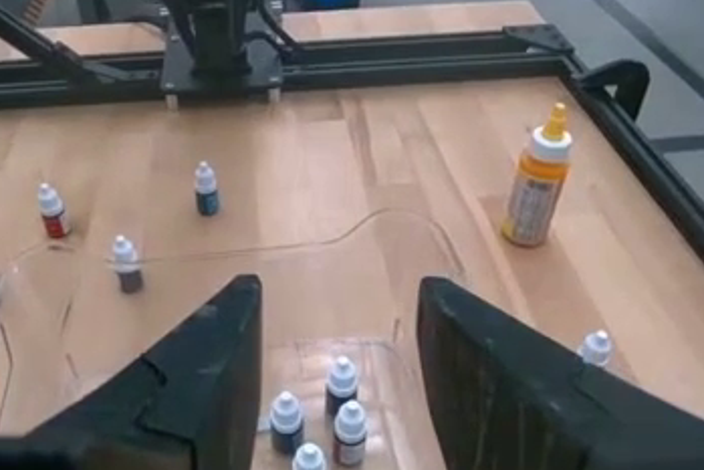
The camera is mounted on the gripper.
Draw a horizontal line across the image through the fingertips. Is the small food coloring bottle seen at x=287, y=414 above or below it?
The small food coloring bottle seen at x=287, y=414 appears below the fingertips in the image.
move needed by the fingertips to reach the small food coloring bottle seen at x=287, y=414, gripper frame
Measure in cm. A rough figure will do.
1 cm left, 18 cm down and 22 cm forward to reach the small food coloring bottle seen at x=287, y=414.
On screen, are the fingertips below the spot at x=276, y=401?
No.
